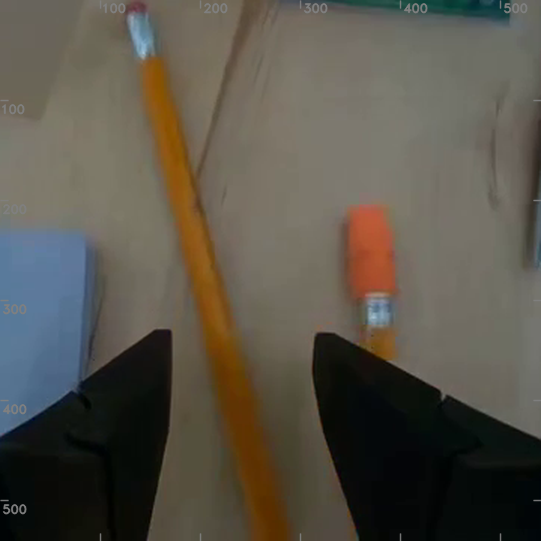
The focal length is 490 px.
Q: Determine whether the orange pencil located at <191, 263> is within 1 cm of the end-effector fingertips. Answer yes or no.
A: No.
